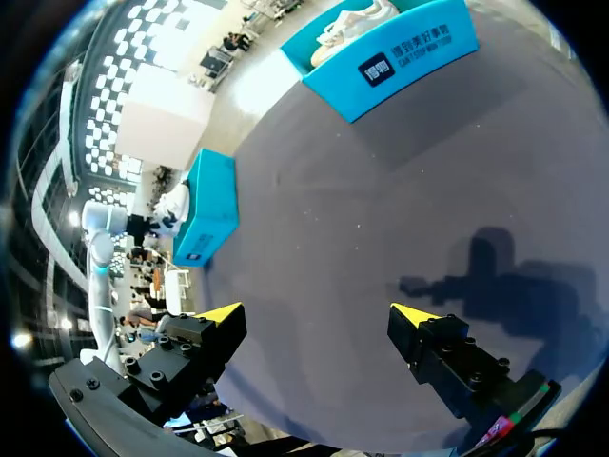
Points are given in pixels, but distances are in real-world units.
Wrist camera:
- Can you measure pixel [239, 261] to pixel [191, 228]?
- The distance is about 17.4 centimetres.
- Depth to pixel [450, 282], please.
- I'd estimate 21.4 centimetres.
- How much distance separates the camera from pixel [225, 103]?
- About 386.6 centimetres.
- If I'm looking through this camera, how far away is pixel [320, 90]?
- The depth is 26.9 centimetres.
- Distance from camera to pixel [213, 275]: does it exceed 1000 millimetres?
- Nope.
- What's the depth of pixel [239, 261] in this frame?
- 53.9 centimetres from the camera.
